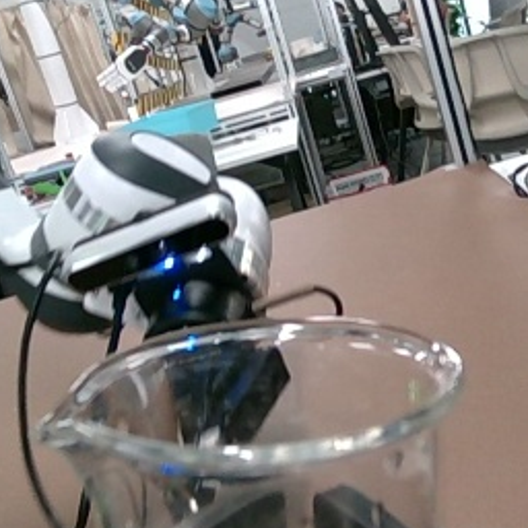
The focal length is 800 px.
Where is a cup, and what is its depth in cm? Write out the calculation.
Location: (256, 460)
Edges: (93, 504), (434, 504)
Size in pixels = 434 − 93 = 341 px
True size ≈ 4.6 cm
Distance from the camera = focal length × true size ÷ size in pixels = 800 × 4.6 ÷ 341 = 10.8 cm
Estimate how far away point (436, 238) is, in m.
1.12
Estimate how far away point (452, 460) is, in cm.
59.7
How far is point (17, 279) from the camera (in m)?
0.54
